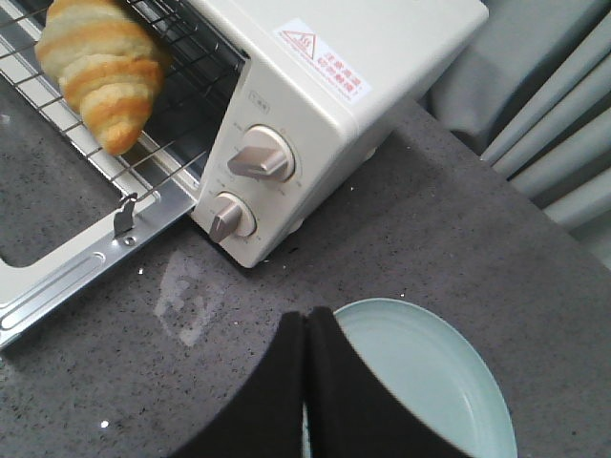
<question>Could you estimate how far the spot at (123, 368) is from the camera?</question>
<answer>325 millimetres</answer>
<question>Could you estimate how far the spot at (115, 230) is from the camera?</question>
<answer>326 millimetres</answer>
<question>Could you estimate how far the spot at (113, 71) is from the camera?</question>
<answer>303 millimetres</answer>
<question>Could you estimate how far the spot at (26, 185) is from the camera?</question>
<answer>359 millimetres</answer>
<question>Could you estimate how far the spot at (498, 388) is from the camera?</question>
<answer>408 millimetres</answer>
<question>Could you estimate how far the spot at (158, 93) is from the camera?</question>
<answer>333 millimetres</answer>
